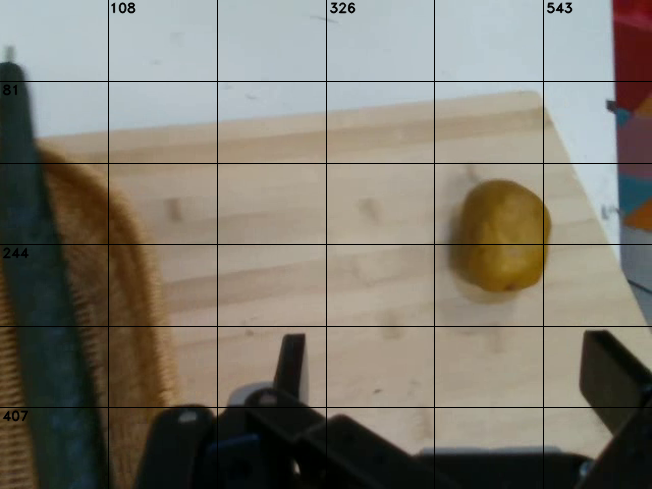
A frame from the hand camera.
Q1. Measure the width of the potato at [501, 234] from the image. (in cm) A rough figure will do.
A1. That'd be about 8 cm.

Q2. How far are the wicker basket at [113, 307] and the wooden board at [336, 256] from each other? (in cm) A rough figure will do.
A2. 17 cm

